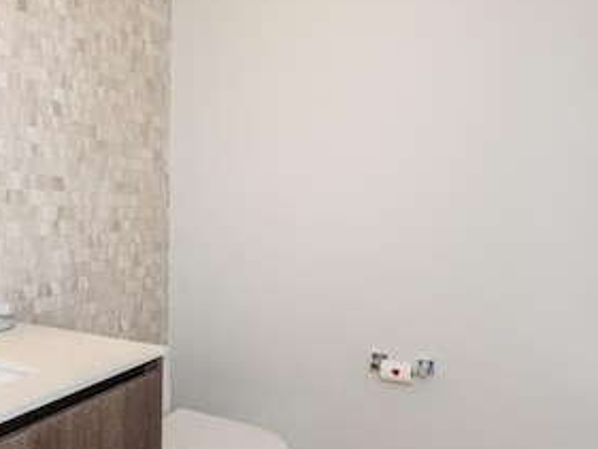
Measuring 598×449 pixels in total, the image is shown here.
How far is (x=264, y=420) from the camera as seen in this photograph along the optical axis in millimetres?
2281

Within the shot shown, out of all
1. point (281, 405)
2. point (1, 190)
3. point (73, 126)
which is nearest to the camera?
point (1, 190)

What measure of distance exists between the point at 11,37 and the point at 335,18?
121 cm

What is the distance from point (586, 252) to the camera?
192 centimetres

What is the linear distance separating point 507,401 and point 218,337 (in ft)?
3.49

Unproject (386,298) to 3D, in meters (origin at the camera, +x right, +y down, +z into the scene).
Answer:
(0.28, 0.26, 2.12)

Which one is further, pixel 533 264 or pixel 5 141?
pixel 533 264

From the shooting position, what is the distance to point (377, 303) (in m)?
2.13

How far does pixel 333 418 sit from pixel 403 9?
1535 millimetres

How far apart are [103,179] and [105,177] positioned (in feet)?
0.05

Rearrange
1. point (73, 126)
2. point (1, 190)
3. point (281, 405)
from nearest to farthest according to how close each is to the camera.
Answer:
point (1, 190) < point (73, 126) < point (281, 405)

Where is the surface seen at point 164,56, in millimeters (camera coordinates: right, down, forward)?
(-617, -762, 2374)

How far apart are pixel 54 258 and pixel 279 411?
1.10 metres

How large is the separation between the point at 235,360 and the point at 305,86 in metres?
1.16

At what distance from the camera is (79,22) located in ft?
5.97

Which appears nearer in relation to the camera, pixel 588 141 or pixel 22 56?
pixel 22 56

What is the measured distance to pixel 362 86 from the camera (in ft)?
6.98

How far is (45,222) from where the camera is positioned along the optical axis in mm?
1695

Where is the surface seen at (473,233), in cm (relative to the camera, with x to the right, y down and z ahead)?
(55, 2, 203)

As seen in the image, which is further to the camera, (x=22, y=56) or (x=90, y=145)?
(x=90, y=145)

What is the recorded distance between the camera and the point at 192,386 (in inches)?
94.1

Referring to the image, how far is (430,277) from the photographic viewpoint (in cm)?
207

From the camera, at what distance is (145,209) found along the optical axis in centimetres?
225
